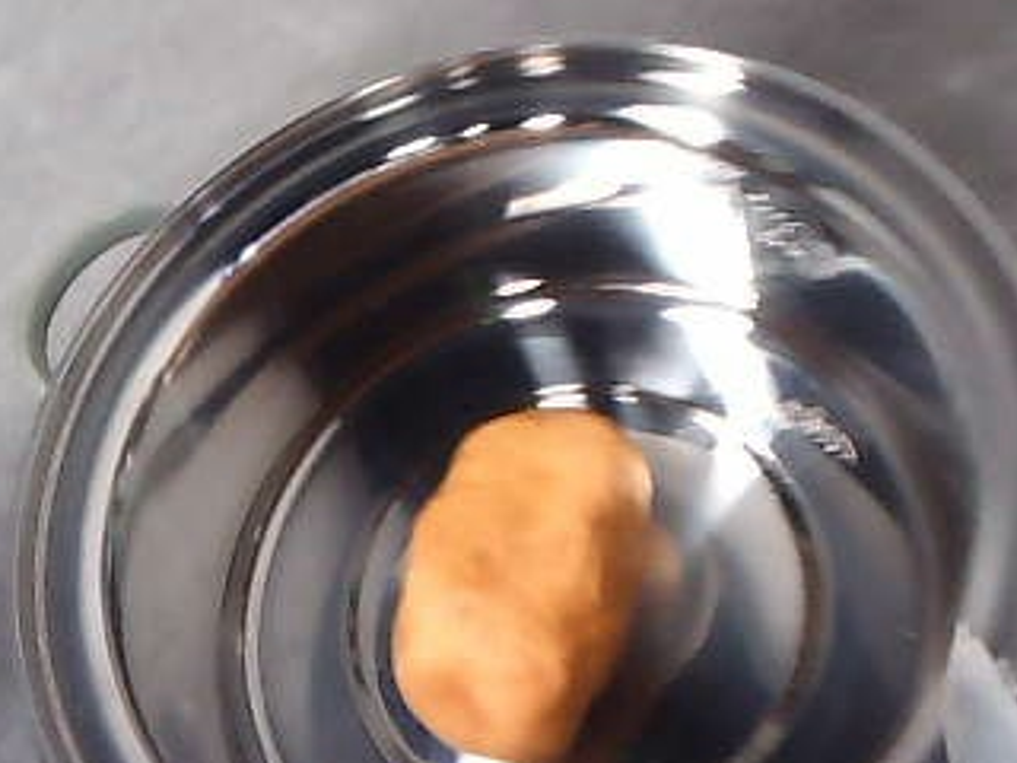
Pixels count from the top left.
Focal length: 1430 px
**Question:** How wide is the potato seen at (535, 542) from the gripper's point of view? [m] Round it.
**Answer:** ~0.06 m

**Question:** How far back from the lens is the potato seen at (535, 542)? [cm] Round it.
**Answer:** ~35 cm

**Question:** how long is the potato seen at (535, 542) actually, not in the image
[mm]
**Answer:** ~89 mm

